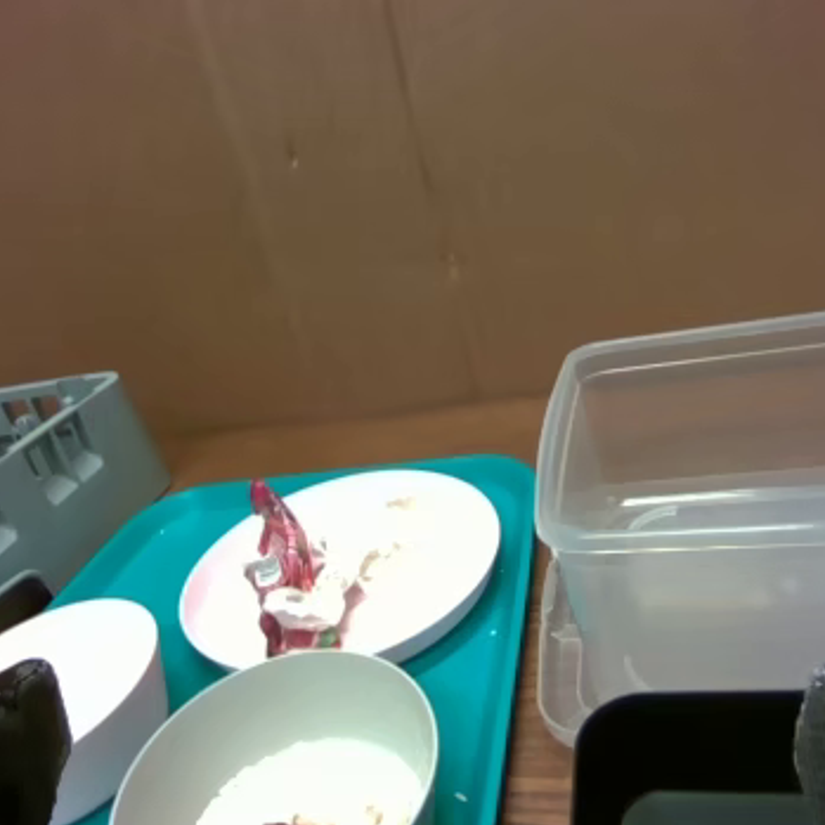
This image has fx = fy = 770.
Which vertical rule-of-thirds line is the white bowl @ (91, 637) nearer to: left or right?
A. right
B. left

B

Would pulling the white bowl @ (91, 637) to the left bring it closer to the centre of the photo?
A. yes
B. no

B

